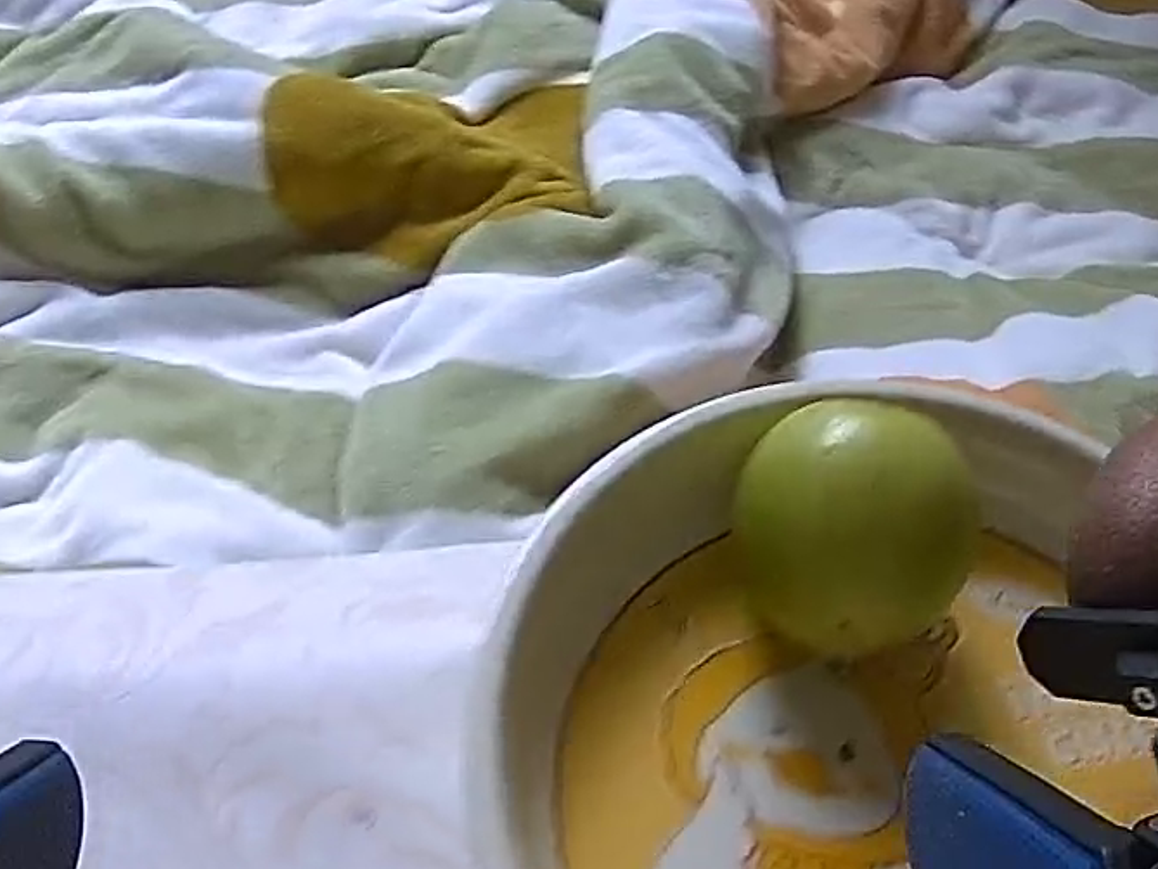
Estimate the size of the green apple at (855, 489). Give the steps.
Actual span ≈ 5.3 cm
Opposite edges: (855, 399), (855, 655)
Apparent span = 655 - 399 = 256 px
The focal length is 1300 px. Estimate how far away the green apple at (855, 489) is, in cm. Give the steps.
Depth = focal length * actual span / apparent span = 1300 * 5.3 / 256 = 26.9 cm
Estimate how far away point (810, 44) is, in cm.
76.7
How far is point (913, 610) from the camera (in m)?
0.255
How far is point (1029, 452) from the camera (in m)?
0.295
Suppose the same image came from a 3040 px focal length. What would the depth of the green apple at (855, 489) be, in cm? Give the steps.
Depth = focal length * actual span / apparent span = 3040 * 5.3 / 256 = 62.9 cm
